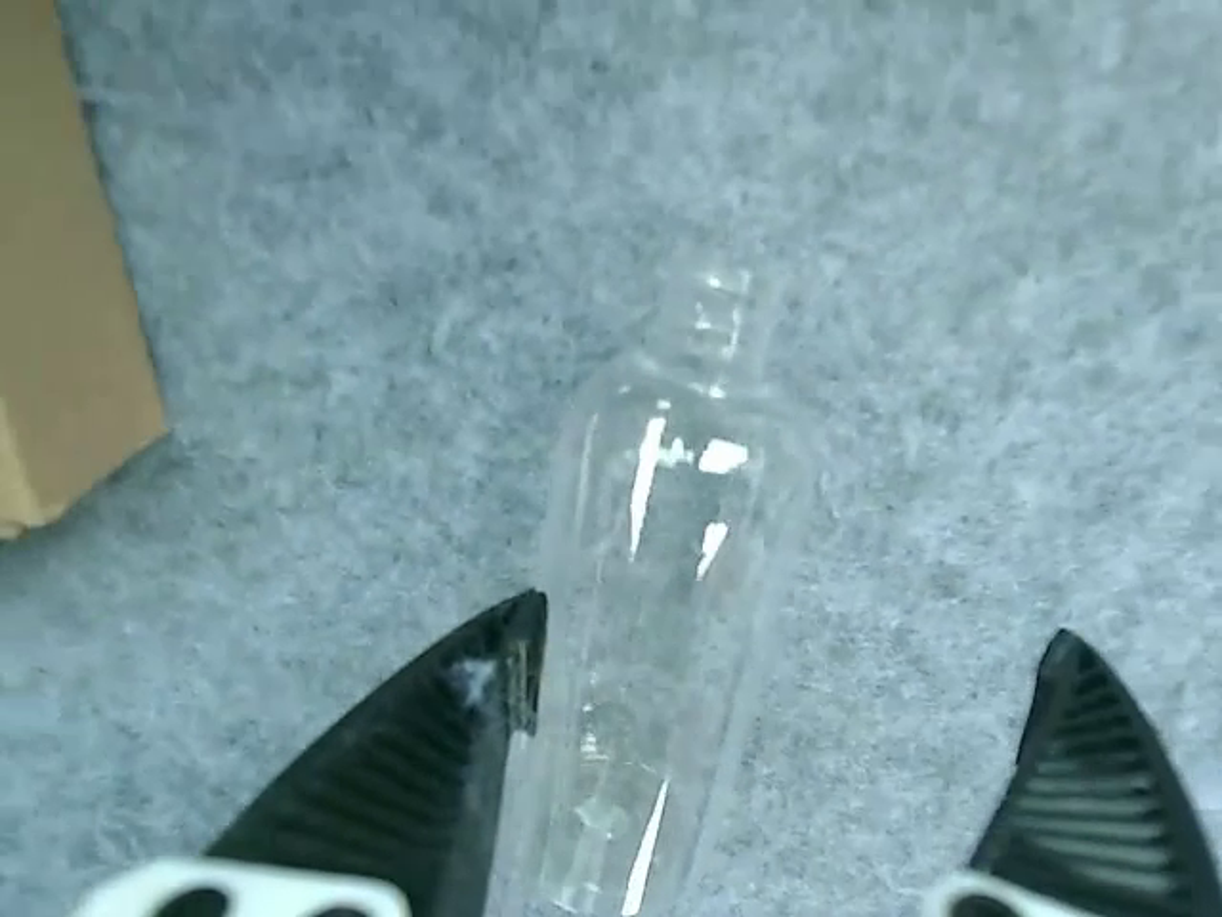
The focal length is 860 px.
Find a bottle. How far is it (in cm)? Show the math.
Position in the image: (680, 476)
Opposite edges: (540, 577), (766, 612)
Apparent size = √((766 − 540)² + (612 − 577)²) = 229 px
Physical size ≈ 4.5 cm
Depth = focal length × physical size / apparent size = 860 × 4.5 / 229 = 16.9 cm
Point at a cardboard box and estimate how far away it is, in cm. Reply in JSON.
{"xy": [79, 386], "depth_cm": 13.1}
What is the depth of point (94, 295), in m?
0.136
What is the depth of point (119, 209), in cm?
14.4
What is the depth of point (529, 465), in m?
0.160
